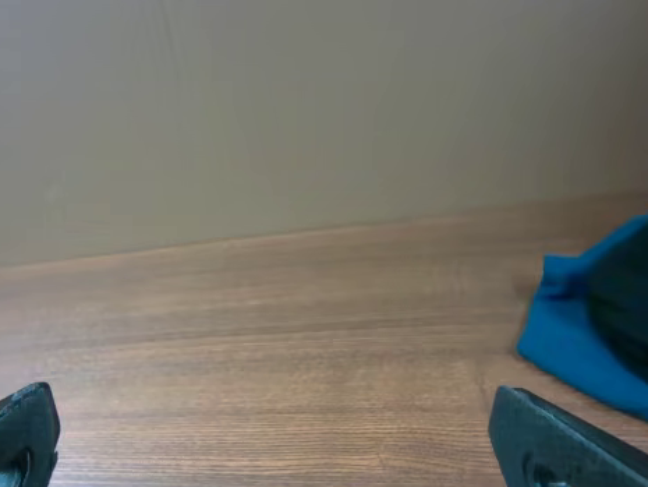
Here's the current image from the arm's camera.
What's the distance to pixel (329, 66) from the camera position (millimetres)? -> about 530 millimetres
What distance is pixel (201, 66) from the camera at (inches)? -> about 21.0 inches
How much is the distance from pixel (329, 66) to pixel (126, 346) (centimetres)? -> about 38.5 centimetres
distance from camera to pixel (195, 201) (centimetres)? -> about 62.0 centimetres
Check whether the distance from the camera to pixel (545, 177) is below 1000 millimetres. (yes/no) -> yes
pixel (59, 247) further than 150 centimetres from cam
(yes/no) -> no
